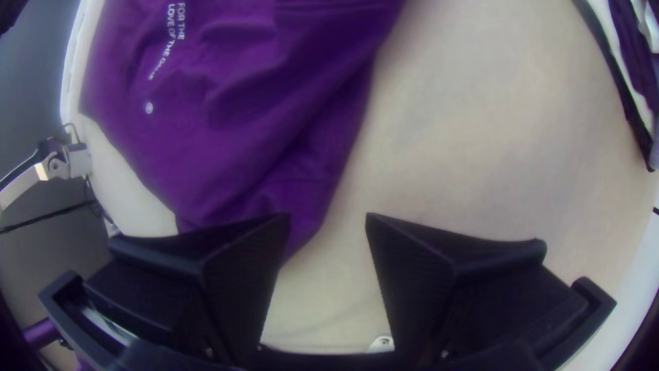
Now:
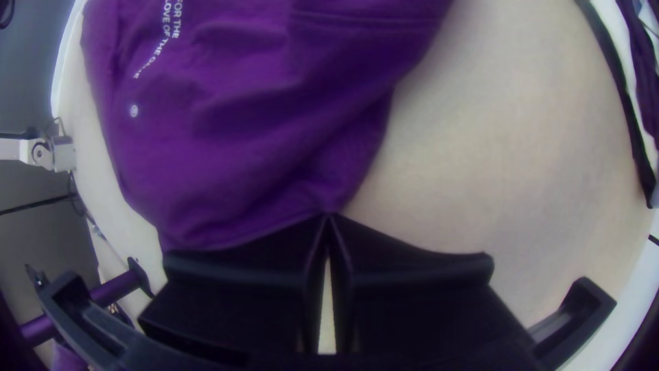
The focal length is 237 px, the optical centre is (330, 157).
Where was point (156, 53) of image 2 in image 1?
[165, 55]
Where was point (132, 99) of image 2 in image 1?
[147, 98]
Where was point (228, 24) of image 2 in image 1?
[227, 23]
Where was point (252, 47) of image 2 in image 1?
[250, 40]
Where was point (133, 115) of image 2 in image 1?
[148, 111]
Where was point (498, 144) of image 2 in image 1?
[476, 106]
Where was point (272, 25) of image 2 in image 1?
[265, 19]
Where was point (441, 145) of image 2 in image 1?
[421, 109]
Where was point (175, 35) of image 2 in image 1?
[181, 36]
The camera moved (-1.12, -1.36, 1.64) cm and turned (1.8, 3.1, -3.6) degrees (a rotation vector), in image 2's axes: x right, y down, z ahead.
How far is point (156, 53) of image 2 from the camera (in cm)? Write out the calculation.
In image 1: (165, 55)
Lens distortion: too large to triangulate
Estimated depth ≈ 13.4 cm
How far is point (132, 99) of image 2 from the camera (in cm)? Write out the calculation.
In image 1: (147, 98)
Lens distortion: too large to triangulate
Estimated depth ≈ 13.5 cm
